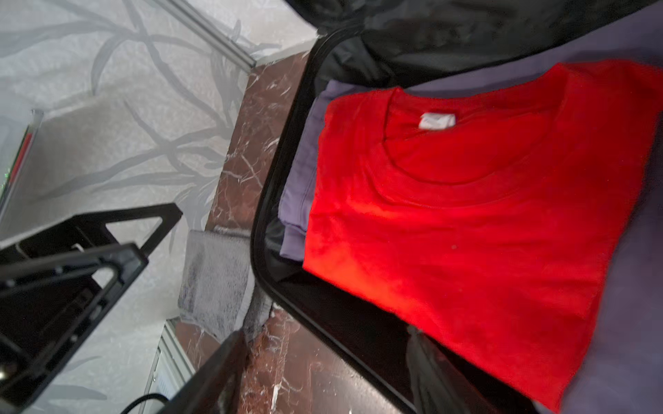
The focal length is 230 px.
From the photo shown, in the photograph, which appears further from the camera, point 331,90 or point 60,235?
point 331,90

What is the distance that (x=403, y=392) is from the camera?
174 millimetres

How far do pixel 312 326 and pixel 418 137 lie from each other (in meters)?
0.20

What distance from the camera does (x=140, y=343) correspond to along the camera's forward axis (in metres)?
0.63

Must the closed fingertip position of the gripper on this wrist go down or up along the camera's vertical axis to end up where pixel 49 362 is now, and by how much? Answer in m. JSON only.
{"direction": "down", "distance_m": 0.020}

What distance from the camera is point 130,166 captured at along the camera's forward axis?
54.8 cm

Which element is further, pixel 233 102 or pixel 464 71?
pixel 233 102

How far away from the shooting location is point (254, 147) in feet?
1.83

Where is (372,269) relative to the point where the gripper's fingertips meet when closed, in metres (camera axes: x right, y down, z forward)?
(0.048, 0.004, 0.127)

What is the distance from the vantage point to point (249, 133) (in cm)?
58.5

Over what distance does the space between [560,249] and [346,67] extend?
0.30 m

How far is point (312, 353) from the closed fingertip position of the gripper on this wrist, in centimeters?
29.5

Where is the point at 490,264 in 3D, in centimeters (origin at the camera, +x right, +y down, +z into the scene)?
(12.8, 4.0, 17.9)

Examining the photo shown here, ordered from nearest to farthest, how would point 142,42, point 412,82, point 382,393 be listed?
point 382,393
point 412,82
point 142,42

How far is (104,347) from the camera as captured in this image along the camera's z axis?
579 mm

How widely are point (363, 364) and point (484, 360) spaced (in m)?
0.09

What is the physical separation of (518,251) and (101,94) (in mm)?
734

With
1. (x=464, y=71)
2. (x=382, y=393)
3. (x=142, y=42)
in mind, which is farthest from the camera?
(x=142, y=42)

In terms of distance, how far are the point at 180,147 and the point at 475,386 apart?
0.71m

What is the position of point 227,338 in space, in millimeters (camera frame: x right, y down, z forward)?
(-35, 45, 87)

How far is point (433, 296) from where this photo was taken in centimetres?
18.8

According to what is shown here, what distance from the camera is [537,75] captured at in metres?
0.20

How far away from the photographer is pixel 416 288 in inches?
7.68

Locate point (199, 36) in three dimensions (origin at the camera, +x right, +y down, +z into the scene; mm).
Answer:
(-311, -410, 592)

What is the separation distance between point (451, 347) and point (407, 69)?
294mm

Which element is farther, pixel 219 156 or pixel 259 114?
pixel 219 156

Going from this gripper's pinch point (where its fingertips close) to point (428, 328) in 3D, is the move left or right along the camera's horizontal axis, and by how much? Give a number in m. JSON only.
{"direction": "right", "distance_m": 0.086}
